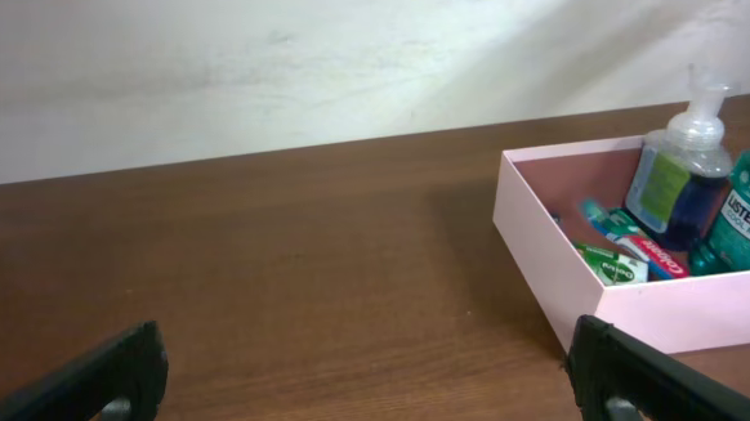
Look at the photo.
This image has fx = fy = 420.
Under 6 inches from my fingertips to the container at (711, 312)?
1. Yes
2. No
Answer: 2.
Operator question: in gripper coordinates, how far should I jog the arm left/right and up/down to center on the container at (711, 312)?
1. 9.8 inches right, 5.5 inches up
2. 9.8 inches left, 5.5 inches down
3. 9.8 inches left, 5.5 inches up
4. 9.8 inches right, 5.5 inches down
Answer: 4.
